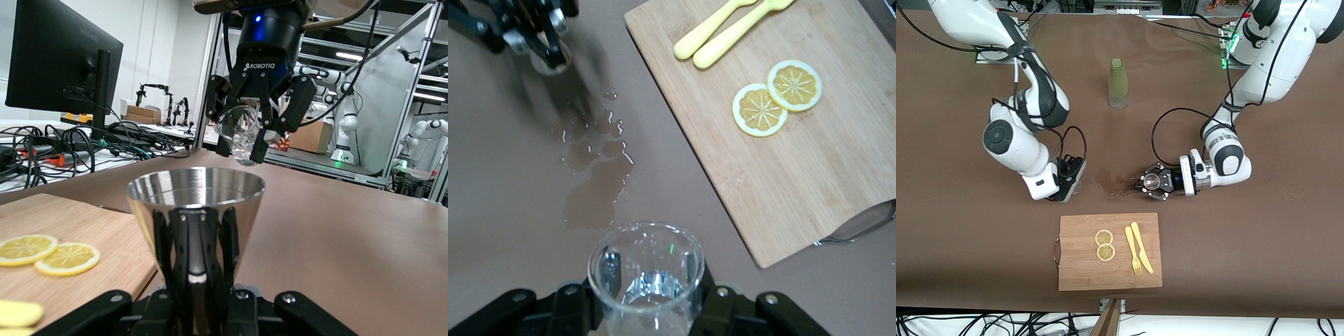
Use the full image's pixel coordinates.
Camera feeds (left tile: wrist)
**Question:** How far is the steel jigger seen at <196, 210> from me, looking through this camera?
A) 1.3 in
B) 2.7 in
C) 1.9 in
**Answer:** B

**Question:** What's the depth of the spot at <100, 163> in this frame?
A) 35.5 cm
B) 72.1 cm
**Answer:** B

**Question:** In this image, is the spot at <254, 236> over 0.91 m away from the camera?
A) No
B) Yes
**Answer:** A

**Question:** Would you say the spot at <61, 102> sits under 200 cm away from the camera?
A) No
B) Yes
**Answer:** B

